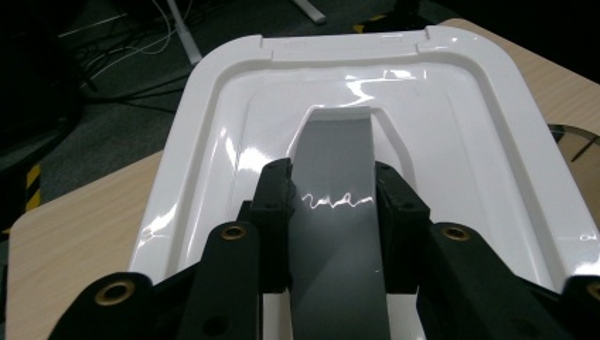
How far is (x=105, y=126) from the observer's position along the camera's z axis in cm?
145.3

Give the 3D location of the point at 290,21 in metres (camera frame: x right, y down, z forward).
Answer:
(-0.047, -0.904, 1.872)

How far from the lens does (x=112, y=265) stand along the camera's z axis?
0.35 metres

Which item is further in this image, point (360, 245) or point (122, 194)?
point (122, 194)

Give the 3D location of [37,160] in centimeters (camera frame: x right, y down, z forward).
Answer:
(-116.5, -3.9, 135.4)

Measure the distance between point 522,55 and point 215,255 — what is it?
63.1 cm

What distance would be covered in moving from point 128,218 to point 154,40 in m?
1.86

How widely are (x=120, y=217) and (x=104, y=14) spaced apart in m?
2.34

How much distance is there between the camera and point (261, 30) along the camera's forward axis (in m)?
1.85

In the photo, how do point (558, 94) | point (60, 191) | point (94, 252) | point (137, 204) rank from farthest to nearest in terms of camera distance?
point (60, 191)
point (558, 94)
point (137, 204)
point (94, 252)

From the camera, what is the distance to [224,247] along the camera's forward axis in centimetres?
7.1

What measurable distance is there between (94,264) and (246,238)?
1.216 feet

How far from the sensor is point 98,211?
0.40 metres

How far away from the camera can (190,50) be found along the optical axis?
172.9cm

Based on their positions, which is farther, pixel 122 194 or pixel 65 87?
pixel 65 87

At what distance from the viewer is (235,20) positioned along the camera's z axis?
6.417 ft

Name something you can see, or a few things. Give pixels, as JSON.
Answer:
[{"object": "glossy lid", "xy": [453, 128]}]

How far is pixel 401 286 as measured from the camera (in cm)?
8.8
